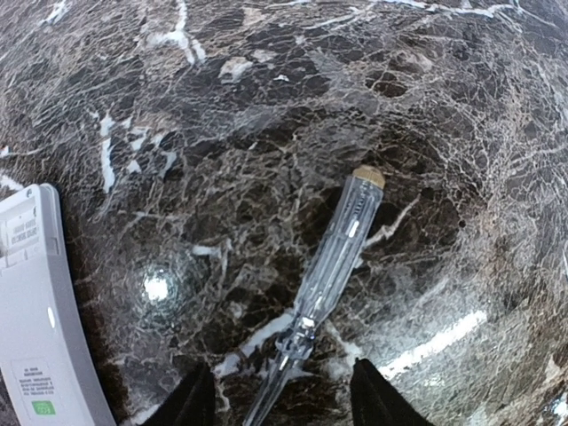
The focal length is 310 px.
**What's the depth to the surface at column 88, row 75?**
Looks like 132 millimetres.

**Does the surface at column 321, row 335 fall at a range of less than 50 millimetres from the camera?**
No

**Which has the larger depth value, the surface at column 363, row 62 or the surface at column 117, row 368?**
That's the surface at column 363, row 62.

